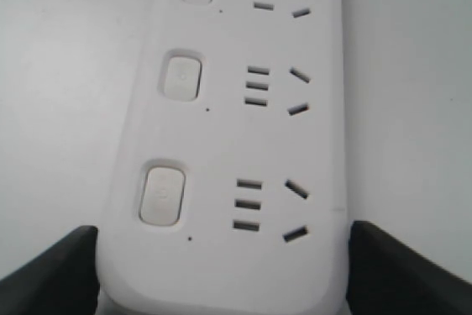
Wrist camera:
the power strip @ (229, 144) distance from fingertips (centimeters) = 3.7
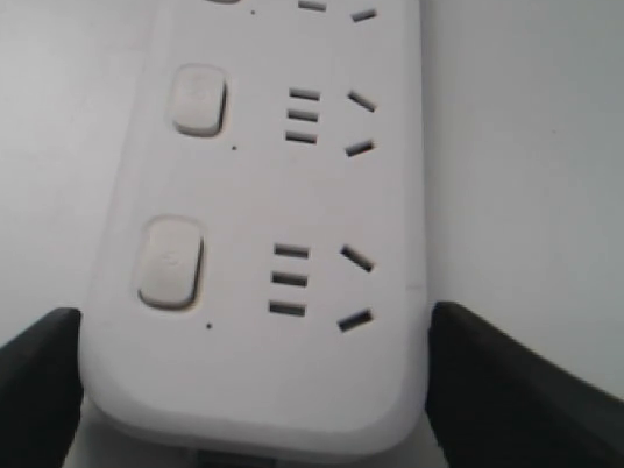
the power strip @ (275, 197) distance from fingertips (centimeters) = 3.7
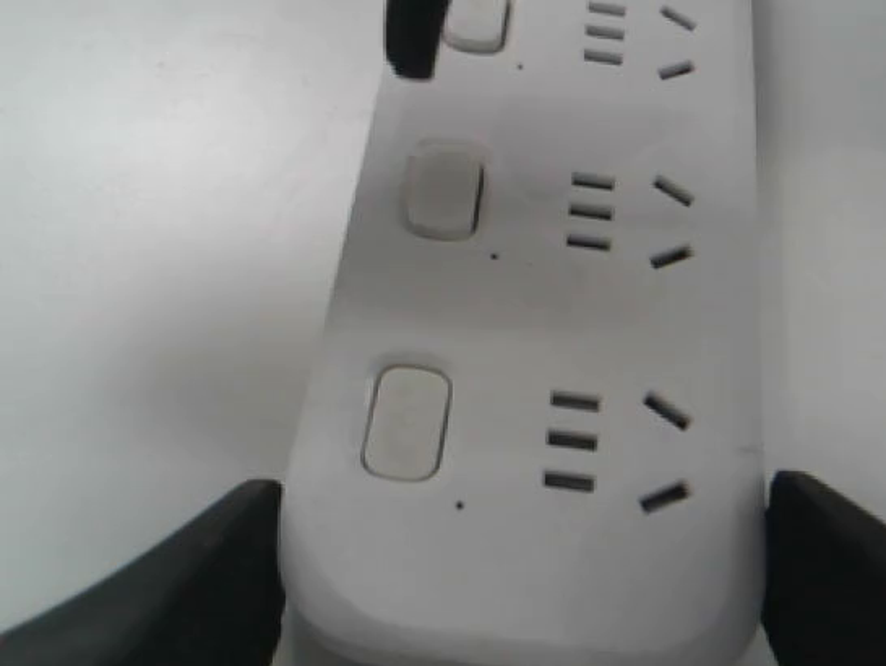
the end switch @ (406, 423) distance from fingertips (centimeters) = 2.8
